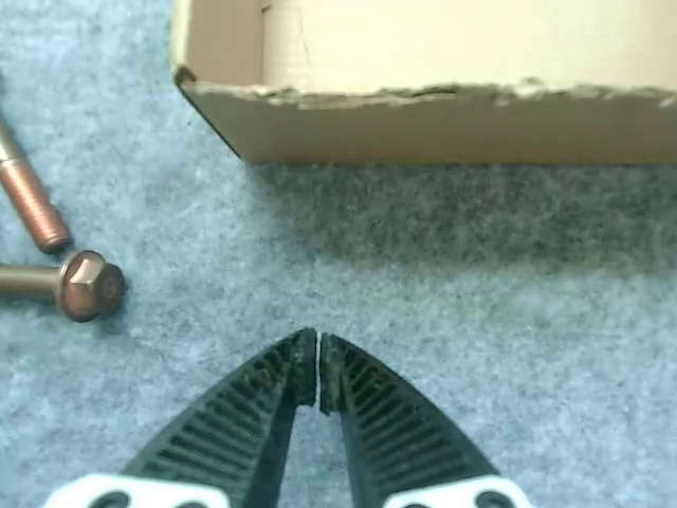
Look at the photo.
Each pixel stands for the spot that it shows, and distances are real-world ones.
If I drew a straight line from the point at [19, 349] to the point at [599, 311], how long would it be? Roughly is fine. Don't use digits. seventeen centimetres
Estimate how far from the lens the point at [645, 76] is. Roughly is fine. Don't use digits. fourteen centimetres
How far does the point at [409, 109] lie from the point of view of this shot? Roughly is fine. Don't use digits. ten centimetres
